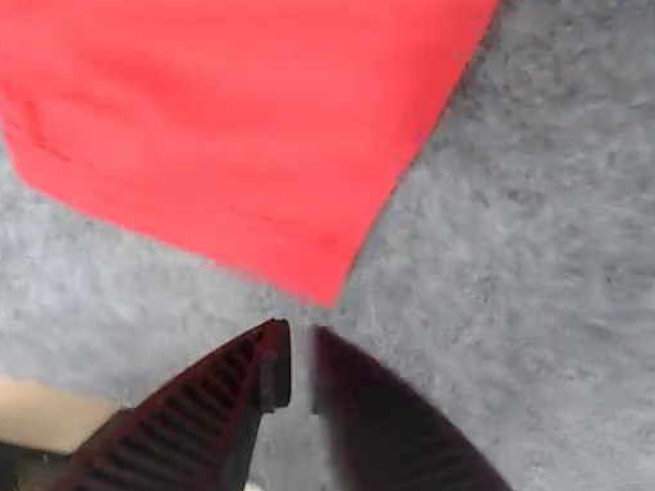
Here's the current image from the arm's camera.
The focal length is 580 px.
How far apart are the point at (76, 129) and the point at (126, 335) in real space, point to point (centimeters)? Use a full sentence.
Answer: As the crow flies, the point at (76, 129) to the point at (126, 335) is 7.7 cm.
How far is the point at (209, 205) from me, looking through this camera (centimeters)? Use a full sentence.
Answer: From where the picture was taken, the point at (209, 205) is about 17.1 cm away.
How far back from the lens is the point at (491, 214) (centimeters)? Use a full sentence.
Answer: From the look of it, the point at (491, 214) is 16.3 cm from the camera.
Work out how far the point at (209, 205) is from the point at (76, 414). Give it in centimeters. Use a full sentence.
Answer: The real-world distance between the point at (209, 205) and the point at (76, 414) is approximately 11.9 cm.
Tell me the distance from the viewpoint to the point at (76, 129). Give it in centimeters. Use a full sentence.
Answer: The estimated depth of the point at (76, 129) from the camera is 16.2 cm.
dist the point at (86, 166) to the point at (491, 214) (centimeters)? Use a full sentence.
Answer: The 3D distance between the point at (86, 166) and the point at (491, 214) comes to 11.7 cm.
